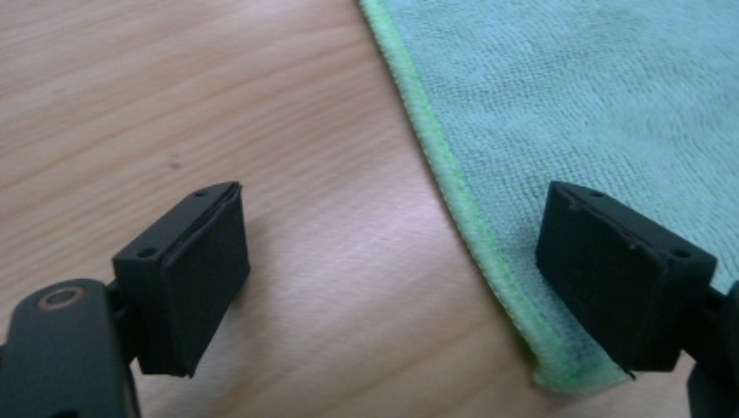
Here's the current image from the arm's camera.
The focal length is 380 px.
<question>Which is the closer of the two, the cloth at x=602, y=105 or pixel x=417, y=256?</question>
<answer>Pixel x=417, y=256</answer>
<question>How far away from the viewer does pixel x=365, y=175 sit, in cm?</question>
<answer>11.1 centimeters</answer>
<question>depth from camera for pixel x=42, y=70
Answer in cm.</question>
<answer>12.3 centimeters</answer>
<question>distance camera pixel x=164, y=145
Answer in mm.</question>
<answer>114 millimeters</answer>
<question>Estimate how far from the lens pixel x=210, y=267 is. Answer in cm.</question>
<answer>7.4 centimeters</answer>
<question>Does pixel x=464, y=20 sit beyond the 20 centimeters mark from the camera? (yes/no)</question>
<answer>No</answer>
